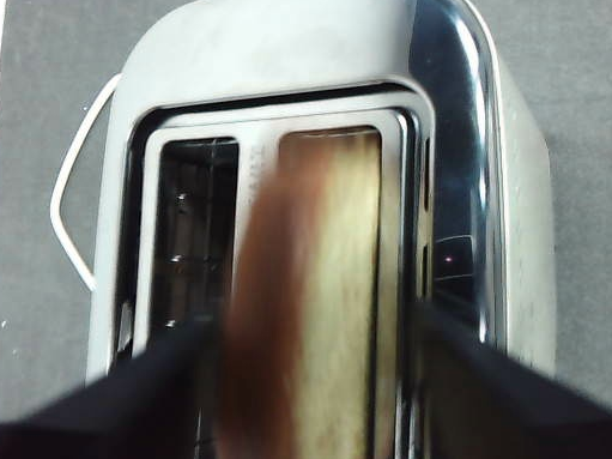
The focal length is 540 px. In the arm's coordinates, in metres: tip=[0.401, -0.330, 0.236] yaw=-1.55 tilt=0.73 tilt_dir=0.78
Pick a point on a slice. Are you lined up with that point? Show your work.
Slice: pixel (309, 315)
Where the gripper would land if lowered vertically: (332, 315)
Gap right in the image ≈ -0.005 m
Gap up in the image ≈ 0.000 m
Image right, in the arm's axes = (cos(yaw), sin(yaw)) = (cos(-1.55), sin(-1.55)) = (0.021, -1.000)
Image up, in the arm's axes = (-sin(yaw), cos(yaw)) = (1.000, 0.021)
Move = gap right × image right + gap up × image up = -0.005 × (0.021, -1.000) + 0.000 × (1.000, 0.021) = (0.000, 0.005) m
Goal = tip + move = (0.401, -0.330) + (0.000, 0.005) = (0.401, -0.325) m
Distance to move = √(0.000² + 0.005²) = 0.005 m
Lined up (within 0.02 m)? 0.005 < 0.02, so yes
